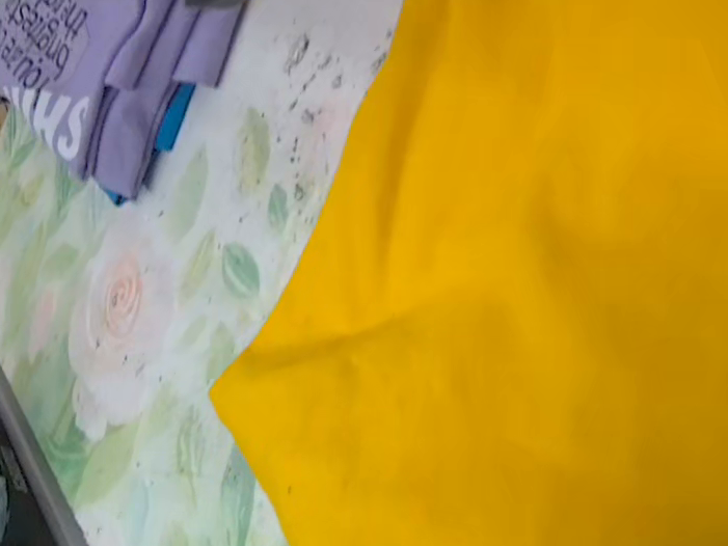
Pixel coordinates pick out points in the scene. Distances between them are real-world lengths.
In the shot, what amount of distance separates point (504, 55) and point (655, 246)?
78mm

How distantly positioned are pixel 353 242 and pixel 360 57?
9.1 cm

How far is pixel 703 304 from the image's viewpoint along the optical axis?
0.14 m

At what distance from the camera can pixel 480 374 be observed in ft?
0.61

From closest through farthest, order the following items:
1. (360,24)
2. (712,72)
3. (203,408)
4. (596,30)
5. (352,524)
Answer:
(712,72) → (596,30) → (352,524) → (360,24) → (203,408)

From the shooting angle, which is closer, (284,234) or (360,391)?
(360,391)

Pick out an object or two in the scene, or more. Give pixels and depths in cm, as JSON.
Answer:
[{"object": "folded lavender t-shirt", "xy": [117, 70], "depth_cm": 35.9}]

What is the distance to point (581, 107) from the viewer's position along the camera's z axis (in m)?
0.18

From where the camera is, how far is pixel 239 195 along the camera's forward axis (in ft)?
1.08

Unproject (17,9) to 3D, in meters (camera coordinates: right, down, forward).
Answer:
(-0.215, -0.157, 0.473)

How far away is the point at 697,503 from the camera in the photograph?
13.7 centimetres

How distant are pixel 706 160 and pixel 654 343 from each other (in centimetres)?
4.1

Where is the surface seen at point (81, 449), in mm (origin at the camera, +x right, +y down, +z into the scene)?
(-143, 86, 387)

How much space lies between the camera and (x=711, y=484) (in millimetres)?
136

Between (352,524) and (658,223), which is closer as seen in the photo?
(658,223)

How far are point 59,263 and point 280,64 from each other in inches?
8.50

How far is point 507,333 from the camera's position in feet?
0.60

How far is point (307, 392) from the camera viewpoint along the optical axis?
0.23m
